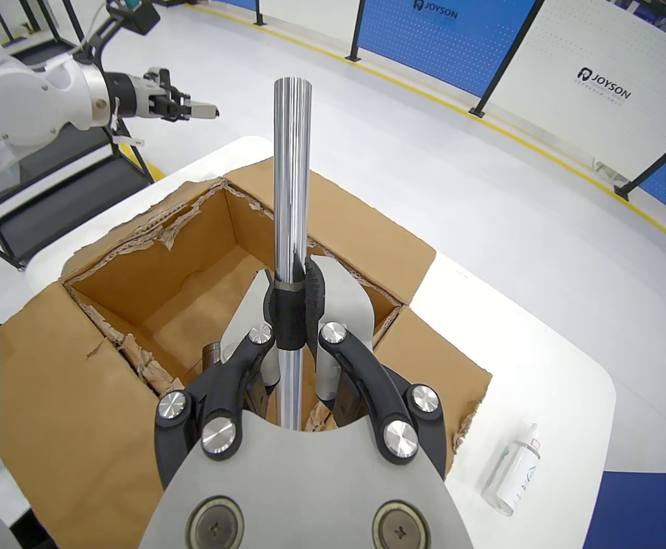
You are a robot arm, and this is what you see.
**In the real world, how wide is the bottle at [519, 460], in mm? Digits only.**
43

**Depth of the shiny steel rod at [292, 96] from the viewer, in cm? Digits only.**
10.0

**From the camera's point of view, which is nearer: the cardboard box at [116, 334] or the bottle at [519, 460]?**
cardboard box

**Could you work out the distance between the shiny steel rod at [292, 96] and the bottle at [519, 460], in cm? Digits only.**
49.6

